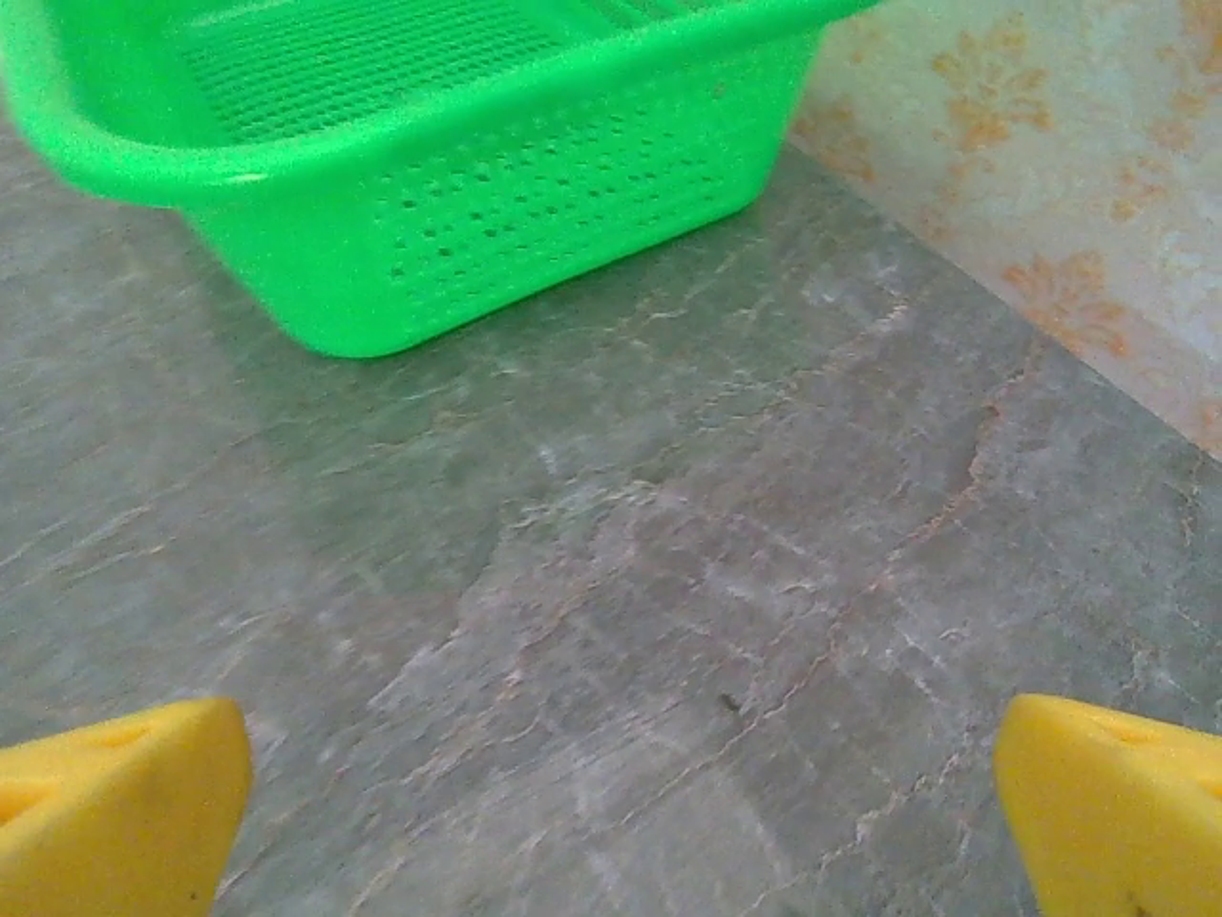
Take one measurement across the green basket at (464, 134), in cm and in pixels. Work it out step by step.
Actual span ≈ 21.7 cm
Edges: (67, 178), (766, 178)
Span in the image = 766 - 67 = 699 px
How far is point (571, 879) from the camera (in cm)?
16.0
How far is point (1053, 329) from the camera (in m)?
0.301
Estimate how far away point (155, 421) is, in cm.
24.1
